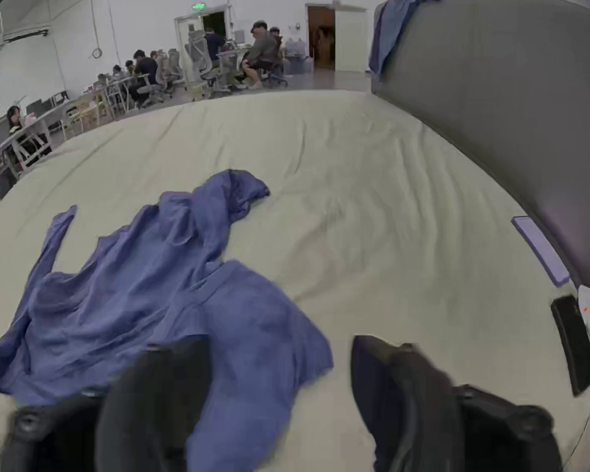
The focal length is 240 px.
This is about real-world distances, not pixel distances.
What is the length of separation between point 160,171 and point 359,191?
0.44 m

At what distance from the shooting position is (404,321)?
23.5cm

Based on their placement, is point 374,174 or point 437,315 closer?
point 437,315

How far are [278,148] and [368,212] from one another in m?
0.28

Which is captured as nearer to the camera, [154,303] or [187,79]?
[154,303]

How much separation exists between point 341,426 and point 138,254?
33.3cm

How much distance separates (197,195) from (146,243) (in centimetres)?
10.9

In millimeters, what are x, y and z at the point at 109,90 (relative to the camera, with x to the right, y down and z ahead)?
(-3892, -3131, 3298)

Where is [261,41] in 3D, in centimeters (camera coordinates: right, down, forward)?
(-50.9, -325.4, 303.0)

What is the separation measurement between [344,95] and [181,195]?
97.1 centimetres

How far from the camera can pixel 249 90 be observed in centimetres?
352.6

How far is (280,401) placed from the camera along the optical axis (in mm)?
176

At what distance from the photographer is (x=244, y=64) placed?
3247 millimetres

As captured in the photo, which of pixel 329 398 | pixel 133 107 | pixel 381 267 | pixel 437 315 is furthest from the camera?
pixel 133 107

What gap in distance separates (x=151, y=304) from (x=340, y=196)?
1.065 feet

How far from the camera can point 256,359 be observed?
20.1cm

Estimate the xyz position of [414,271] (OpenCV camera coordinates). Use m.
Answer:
(0.156, 0.046, 0.281)

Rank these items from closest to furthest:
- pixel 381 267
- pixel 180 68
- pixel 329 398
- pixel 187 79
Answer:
1. pixel 329 398
2. pixel 381 267
3. pixel 180 68
4. pixel 187 79

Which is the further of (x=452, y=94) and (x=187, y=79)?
(x=187, y=79)

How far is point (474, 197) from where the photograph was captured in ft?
1.30

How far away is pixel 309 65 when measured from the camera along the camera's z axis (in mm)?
4840

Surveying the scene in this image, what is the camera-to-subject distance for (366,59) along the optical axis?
17.967ft

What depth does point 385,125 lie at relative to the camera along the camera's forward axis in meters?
0.66
